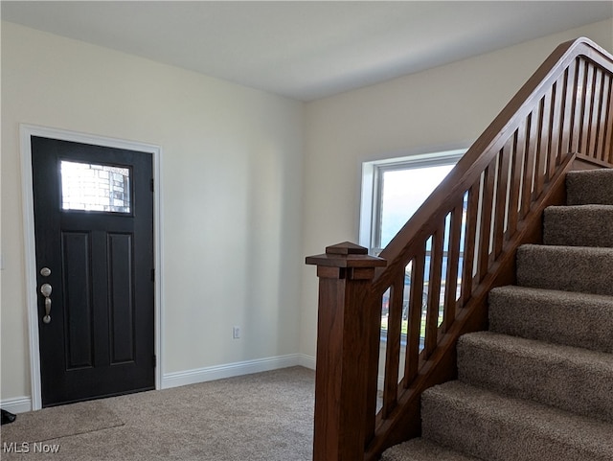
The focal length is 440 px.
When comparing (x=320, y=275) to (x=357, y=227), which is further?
(x=357, y=227)

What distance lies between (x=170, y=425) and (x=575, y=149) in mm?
3031

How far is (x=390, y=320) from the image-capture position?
164cm

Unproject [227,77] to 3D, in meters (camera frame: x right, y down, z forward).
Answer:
(-0.69, -1.33, 3.81)

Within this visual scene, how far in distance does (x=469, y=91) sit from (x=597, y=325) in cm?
213

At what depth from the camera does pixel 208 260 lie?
388 cm

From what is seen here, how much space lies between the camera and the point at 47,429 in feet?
9.05

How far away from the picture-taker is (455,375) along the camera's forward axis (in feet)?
6.04

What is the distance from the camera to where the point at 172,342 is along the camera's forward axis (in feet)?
12.1

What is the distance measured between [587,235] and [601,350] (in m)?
0.66

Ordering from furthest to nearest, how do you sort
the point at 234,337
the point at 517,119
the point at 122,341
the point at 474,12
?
the point at 234,337 → the point at 122,341 → the point at 474,12 → the point at 517,119

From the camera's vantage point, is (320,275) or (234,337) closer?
(320,275)

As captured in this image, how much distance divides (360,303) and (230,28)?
2.19 meters

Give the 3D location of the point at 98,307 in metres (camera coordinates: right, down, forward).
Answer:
(-1.58, 0.58, 3.32)

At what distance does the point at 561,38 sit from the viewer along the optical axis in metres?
2.82

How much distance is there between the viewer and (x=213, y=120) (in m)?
3.86

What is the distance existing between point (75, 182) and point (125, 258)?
26.5 inches

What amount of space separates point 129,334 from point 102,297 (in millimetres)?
380

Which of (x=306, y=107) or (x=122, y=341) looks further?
(x=306, y=107)

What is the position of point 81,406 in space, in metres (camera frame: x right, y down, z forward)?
(-1.62, 1.27, 3.16)

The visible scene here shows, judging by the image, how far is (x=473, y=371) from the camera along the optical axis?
5.82 feet

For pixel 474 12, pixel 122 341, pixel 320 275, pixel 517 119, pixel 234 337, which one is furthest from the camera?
pixel 234 337

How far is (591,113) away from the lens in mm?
2543
